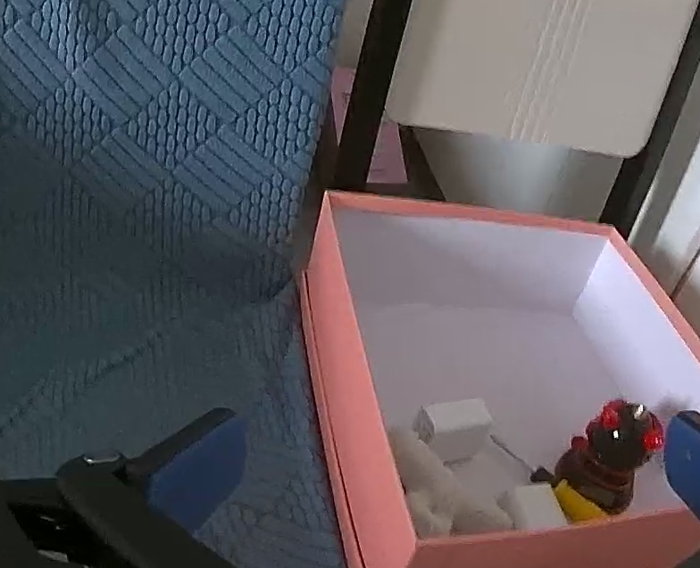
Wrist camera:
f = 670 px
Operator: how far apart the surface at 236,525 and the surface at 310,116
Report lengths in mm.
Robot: Straight line: 325 millimeters.
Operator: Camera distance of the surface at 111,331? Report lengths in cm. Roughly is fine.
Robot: Approximately 54 centimeters.
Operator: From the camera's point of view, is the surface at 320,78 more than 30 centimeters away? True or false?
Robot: True.
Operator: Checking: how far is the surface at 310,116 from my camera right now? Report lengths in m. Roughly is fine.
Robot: Around 0.54 meters.
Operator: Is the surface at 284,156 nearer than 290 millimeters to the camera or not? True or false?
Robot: False.
